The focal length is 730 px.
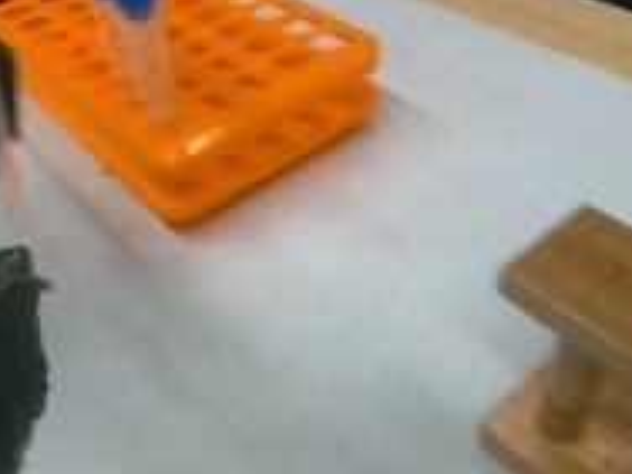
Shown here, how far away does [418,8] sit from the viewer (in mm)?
450

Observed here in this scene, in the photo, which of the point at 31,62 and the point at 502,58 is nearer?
the point at 31,62

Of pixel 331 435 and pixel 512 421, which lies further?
pixel 331 435

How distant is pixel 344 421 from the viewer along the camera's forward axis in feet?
0.817

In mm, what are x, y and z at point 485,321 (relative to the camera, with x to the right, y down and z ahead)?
(64, 31, 274)

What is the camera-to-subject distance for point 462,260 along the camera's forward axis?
0.973 ft

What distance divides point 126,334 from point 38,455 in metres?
0.055

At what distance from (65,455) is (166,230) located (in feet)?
0.365

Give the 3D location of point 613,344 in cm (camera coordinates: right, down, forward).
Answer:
(6.5, 2.4, 15.9)

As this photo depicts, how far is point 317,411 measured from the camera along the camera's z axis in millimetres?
253

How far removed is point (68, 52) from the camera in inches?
14.26

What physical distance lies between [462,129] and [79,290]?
0.636 ft

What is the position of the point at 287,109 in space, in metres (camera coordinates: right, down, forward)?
(-0.012, -0.055, 0.313)

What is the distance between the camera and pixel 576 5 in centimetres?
47.3

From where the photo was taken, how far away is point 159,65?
27.5cm

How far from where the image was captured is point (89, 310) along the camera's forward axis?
0.297 meters

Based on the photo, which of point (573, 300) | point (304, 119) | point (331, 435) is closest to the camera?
point (573, 300)

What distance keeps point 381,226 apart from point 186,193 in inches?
3.32

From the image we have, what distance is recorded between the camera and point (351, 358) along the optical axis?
10.54 inches

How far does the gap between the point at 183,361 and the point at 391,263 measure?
92mm

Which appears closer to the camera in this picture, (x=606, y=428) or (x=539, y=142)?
(x=606, y=428)

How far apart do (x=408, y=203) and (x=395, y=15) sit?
171 mm

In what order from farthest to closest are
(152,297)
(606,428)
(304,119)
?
1. (304,119)
2. (152,297)
3. (606,428)
